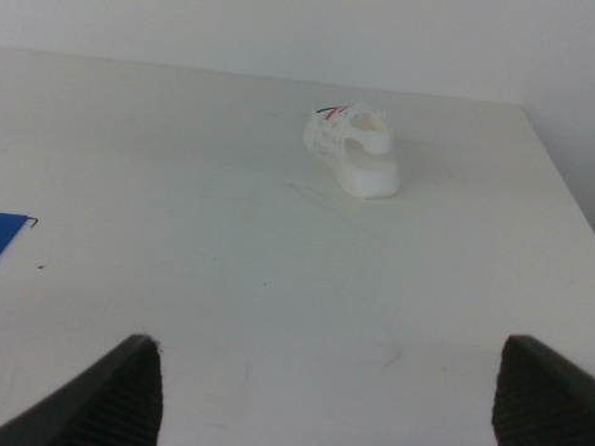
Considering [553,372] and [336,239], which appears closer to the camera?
[553,372]

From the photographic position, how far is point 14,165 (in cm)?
43.7

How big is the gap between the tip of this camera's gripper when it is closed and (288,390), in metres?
0.166

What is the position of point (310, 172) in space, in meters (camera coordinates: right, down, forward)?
(0.011, -0.042, 0.464)

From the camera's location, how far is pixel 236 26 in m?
0.602

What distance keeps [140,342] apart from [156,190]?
12.90 inches

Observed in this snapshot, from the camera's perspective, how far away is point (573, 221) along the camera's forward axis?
0.433 metres

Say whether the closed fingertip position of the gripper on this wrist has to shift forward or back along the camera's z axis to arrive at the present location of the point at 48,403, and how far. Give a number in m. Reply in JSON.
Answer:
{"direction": "back", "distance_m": 0.033}

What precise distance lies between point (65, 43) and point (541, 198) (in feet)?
1.691

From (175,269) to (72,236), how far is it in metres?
0.077

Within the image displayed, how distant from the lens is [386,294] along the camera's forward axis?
1.126 feet

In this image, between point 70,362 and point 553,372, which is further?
point 70,362

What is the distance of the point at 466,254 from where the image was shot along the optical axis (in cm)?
38.6

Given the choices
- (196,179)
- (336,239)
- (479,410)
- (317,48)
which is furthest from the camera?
(317,48)

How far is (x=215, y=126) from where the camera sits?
1.721 feet

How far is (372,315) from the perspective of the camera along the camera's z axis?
32.6 cm

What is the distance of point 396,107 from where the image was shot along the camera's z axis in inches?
23.83

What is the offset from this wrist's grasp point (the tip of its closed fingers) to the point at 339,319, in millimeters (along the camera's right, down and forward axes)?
(17, 23, 203)

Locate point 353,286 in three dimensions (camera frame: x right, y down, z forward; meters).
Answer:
(0.035, 0.040, 0.347)

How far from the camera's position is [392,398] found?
0.277 m

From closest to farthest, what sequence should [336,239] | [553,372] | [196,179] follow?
1. [553,372]
2. [336,239]
3. [196,179]

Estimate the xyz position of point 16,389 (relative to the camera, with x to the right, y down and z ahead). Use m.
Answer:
(-0.133, 0.079, 0.265)

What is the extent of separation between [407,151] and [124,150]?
0.250 meters

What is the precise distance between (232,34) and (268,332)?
402 millimetres

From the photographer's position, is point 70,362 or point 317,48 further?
point 317,48

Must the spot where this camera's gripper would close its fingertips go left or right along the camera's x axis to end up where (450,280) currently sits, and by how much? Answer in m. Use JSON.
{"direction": "right", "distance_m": 0.092}

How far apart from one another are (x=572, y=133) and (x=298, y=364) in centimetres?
50.2
